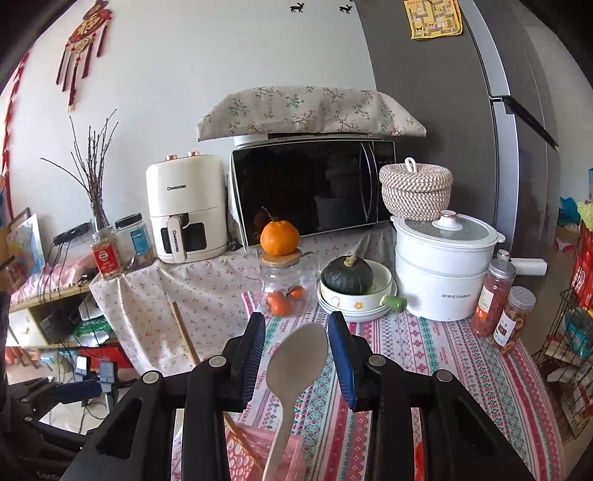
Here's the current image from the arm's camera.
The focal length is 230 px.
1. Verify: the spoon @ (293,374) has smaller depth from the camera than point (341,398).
yes
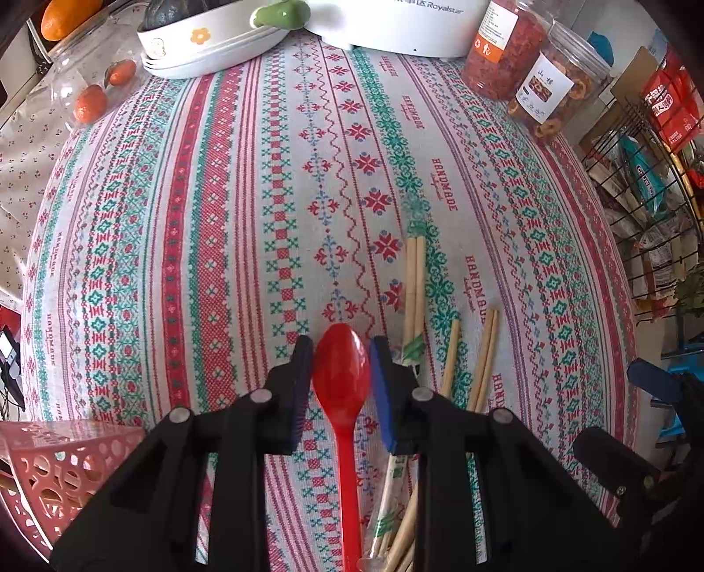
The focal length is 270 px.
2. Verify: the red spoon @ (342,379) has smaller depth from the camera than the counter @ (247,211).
yes
